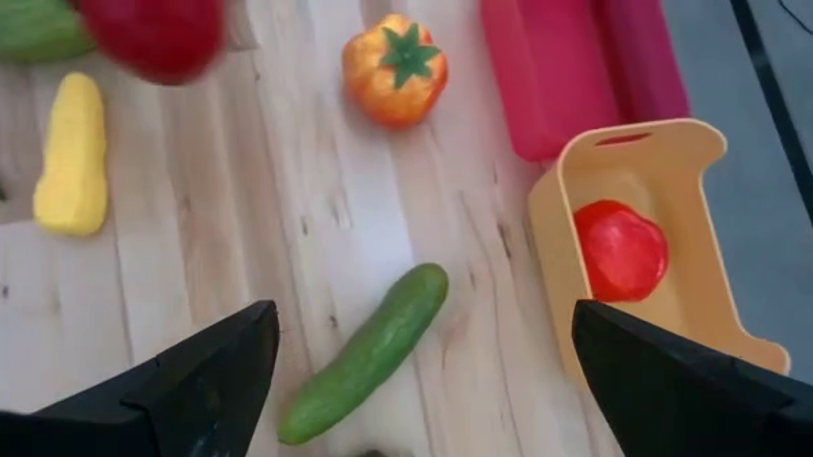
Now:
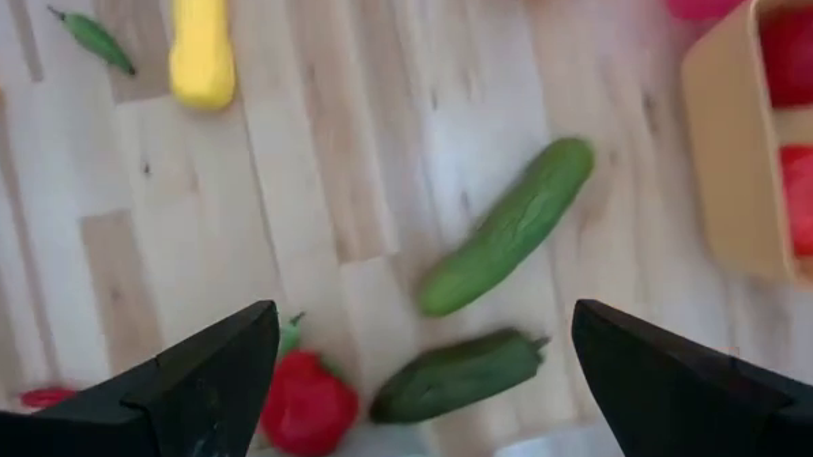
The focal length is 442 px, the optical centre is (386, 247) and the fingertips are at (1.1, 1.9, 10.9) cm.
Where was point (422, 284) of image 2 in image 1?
[287, 409]
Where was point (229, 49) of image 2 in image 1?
[101, 180]
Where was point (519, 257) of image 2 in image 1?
[380, 378]
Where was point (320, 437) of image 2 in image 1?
out of view
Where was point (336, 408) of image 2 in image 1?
out of view
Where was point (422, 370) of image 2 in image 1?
out of view
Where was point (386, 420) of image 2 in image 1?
out of view
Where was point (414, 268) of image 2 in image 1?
[283, 391]
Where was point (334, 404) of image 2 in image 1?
out of view
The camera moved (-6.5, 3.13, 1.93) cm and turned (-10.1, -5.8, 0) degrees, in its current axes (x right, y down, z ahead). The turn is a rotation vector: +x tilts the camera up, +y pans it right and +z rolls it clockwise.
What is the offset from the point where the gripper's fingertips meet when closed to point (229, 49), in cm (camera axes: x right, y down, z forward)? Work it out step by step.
In image 1: (101, 180)
Lens distortion: small
Corrected for the turn = (101, 180) rotated by (10.1, 5.8, 0) degrees = (150, 104)
Disparity in x = 150 - 229 = -79 px
Pixels from centre = 150 - 386 = -236 px
Depth = (focal length × move right - pixels from centre × move ahead) / disparity = (442 × (-6.5) - (-236) × 1.93) / (-79) = (-2873 - (-455.48)) / (-79) = -2417.52 / (-79) = 30.6 cm
Right of the camera ≈ -11.0 cm
Down from the camera ≈ -13.8 cm
From the fingertips = (right, down, depth) - fingertips = (-11.0, -13.8, 30.6) - (1.1, 1.9, 10.9) = (-12.1, -15.7, 19.7) cm
Between the fingers? no
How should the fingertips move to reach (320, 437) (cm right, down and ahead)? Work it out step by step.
In image 1: out of view, so can't triangulate
Estimated depth ≈ 26.6 cm
Right of the camera = (x - centre x) × depth / focal length = (320 - 386) × 26.6 / 442 = -4.0 cm
Down from the camera = (y - centre y) × depth / focal length = (437 - 247) × 26.6 / 442 = 11.4 cm
From the fingertips = (right, down, depth) - fingertips = (-4.0, 11.4, 26.6) - (1.1, 1.9, 10.9) = (-5.1, 9.5, 15.7) cm
Between the fingers? no
